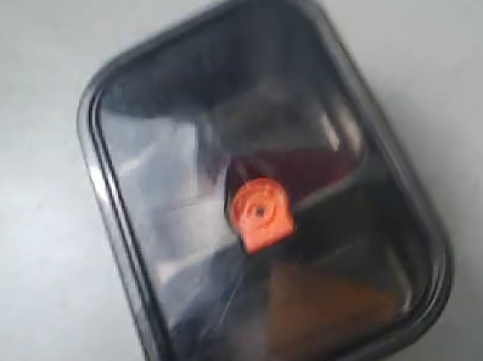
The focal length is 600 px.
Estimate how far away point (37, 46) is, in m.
0.474
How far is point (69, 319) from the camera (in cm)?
38.7
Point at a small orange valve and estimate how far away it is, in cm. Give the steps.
Pixel: (260, 215)
Opposite edges: (234, 225), (287, 199)
Span in the image = √((287 - 234)² + (225 - 199)²) = 59 px
True span ≈ 3.0 cm
Distance from the camera = focal length × true span / span in the image = 600 × 3.0 / 59 = 30.5 cm
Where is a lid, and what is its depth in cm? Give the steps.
Pixel: (276, 236)
Opposite edges: (117, 255), (393, 144)
Span in the image = √((393 - 117)² + (255 - 144)²) = 297 px
True span ≈ 14.8 cm
Distance from the camera = focal length × true span / span in the image = 600 × 14.8 / 297 = 29.9 cm
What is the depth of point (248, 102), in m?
0.324
